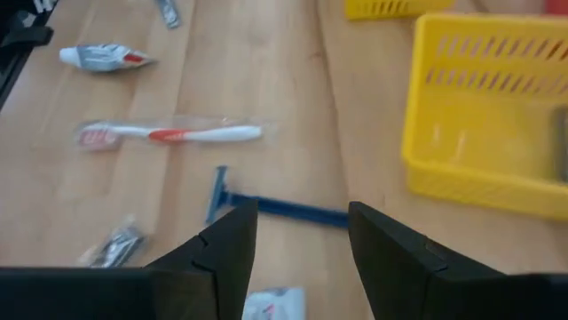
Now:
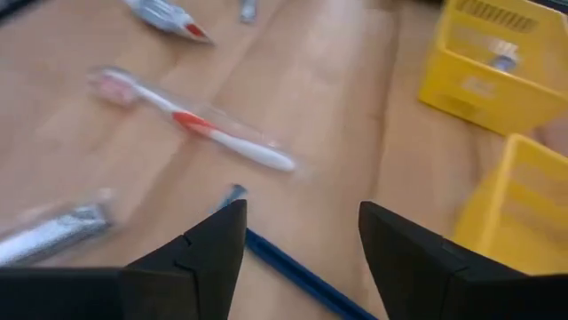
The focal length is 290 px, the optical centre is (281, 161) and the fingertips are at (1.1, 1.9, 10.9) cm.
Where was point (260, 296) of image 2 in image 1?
[272, 241]
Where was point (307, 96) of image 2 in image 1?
[251, 66]
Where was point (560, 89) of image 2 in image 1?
out of view
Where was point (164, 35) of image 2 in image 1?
[112, 73]
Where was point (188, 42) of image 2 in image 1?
[134, 69]
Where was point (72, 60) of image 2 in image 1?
[54, 131]
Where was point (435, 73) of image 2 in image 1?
out of view
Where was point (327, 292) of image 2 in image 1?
[323, 213]
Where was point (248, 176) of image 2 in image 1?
[228, 155]
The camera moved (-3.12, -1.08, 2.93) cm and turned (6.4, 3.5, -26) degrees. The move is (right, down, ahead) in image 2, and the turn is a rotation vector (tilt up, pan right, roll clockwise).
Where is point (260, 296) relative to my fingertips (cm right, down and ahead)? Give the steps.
Match in image 1: (272, 241)
Lens distortion: small
Without the rotation = (272, 241) rotated by (-6.4, -3.5, 26) degrees = (211, 260)
Shift in x = 211 - 260 = -49 px
Pixels from centre = 211 - 281 = -70 px
Depth = (focal length * move right - pixels from centre * move ahead) / shift = (290 * (-3.12) - (-70) * 2.93) / (-49) = (-904.8 - (-205.1)) / (-49) = -699.7 / (-49) = 14.3 cm
Right of the camera = (x - centre x) * depth / focal length = (260 - 281) * 14.3 / 290 = -1.0 cm
Down from the camera = (y - centre y) * depth / focal length = (296 - 161) * 14.3 / 290 = 6.7 cm
From the fingertips = (right, down, depth) - fingertips = (-1.0, 6.7, 14.3) - (1.1, 1.9, 10.9) = (-2.1, 4.8, 3.4) cm
Would the fingertips close on that exact spot? no
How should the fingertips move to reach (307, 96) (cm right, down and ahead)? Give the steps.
Match in image 1: (251, 66)
Lens distortion: small
Without the rotation = (251, 66) rotated by (-6.4, -3.5, 26) degrees = (271, 92)
Shift in x = 271 - 307 = -36 px
Pixels from centre = 271 - 281 = -10 px
Depth = (focal length * move right - pixels from centre * move ahead) / shift = (290 * (-3.12) - (-10) * 2.93) / (-36) = (-904.8 - (-29.3)) / (-36) = -875.5 / (-36) = 24.3 cm
Right of the camera = (x - centre x) * depth / focal length = (307 - 281) * 24.3 / 290 = 2.2 cm
Down from the camera = (y - centre y) * depth / focal length = (96 - 161) * 24.3 / 290 = -5.4 cm
From the fingertips = (right, down, depth) - fingertips = (2.2, -5.4, 24.3) - (1.1, 1.9, 10.9) = (1.1, -7.3, 13.4) cm
Would the fingertips close on that exact spot? no
